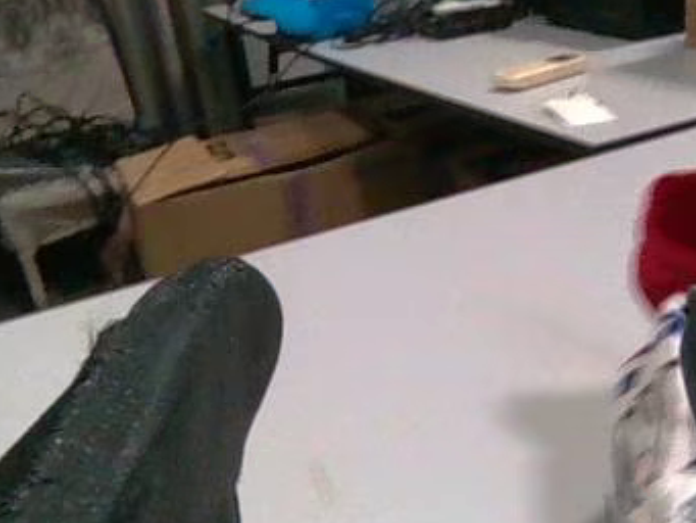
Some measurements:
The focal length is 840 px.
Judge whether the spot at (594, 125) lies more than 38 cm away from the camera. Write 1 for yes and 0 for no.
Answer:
1
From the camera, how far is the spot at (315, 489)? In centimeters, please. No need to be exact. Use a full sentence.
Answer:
The range from the camera to the spot at (315, 489) is 38 cm.
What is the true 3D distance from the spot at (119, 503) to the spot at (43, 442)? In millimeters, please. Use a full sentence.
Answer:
In the real scene, the spot at (119, 503) and the spot at (43, 442) are separated by 9 mm, point to point.
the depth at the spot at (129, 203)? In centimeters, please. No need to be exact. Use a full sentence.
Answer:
In this image, the depth of the spot at (129, 203) is roughly 137 cm.
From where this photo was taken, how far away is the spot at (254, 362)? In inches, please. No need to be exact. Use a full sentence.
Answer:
Along the camera's viewing axis, the spot at (254, 362) is 4 in out.
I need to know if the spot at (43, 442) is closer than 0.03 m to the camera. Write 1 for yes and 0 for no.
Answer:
0
